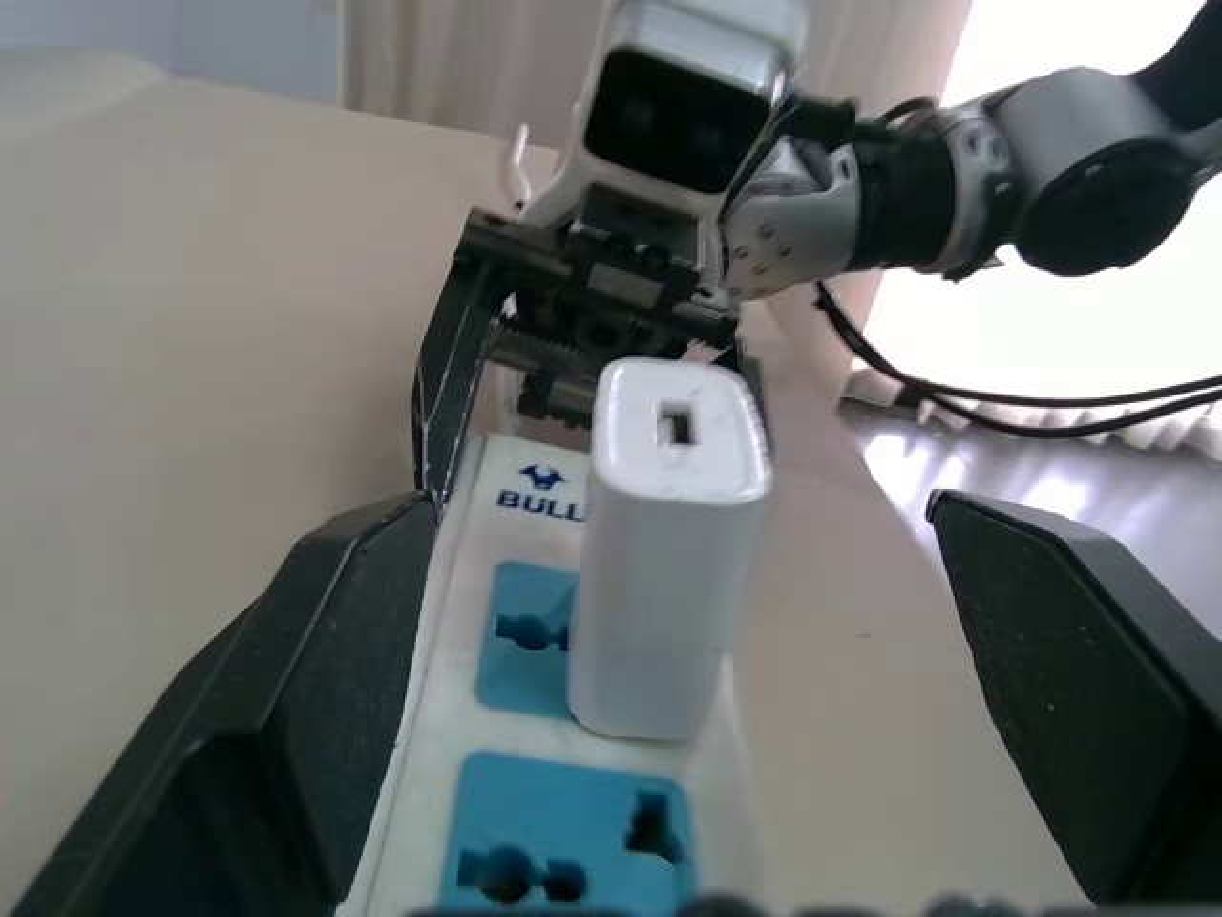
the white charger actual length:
6 cm
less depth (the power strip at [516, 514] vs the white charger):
The white charger
